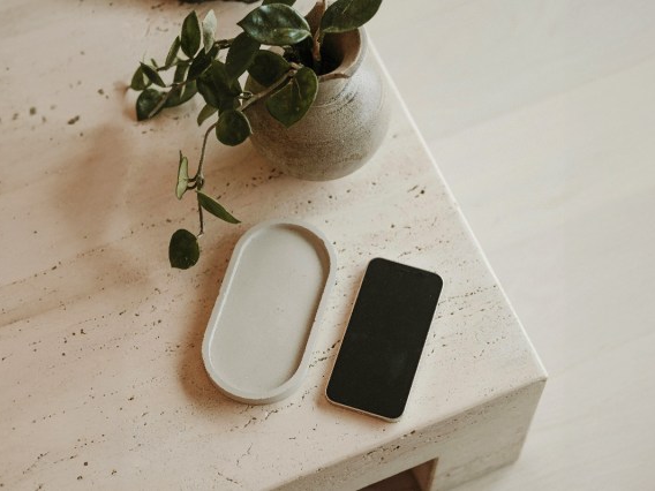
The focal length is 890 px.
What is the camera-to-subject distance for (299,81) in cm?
81

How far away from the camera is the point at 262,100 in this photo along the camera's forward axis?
88 cm

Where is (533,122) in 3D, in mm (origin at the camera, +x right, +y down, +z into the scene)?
(311, -186, 1348)

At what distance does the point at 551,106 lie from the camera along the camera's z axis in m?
1.36

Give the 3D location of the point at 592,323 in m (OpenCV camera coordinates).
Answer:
(0.36, 0.11, 1.23)

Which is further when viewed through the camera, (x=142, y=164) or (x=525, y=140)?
(x=525, y=140)

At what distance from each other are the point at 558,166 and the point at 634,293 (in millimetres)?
220

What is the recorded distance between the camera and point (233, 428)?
872 mm

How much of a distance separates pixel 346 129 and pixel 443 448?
14.2 inches

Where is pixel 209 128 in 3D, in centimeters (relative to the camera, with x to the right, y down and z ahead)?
(-12, -12, 95)

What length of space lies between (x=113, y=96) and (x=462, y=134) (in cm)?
54

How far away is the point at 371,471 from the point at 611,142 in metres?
0.69

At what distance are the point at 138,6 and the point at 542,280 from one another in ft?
2.15

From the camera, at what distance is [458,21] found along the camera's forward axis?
1.43 metres

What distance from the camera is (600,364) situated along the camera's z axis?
120 cm

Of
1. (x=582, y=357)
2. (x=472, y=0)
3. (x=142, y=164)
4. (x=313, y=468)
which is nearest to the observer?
(x=313, y=468)

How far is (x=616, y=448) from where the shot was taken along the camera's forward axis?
1156 millimetres

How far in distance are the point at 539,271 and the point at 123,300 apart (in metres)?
0.60

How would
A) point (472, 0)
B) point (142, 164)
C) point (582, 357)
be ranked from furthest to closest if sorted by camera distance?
point (472, 0) > point (582, 357) > point (142, 164)

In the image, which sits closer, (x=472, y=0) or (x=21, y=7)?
(x=21, y=7)

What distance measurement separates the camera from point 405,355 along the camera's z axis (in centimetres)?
89

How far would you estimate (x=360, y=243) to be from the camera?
3.15ft

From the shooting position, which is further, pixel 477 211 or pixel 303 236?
pixel 477 211
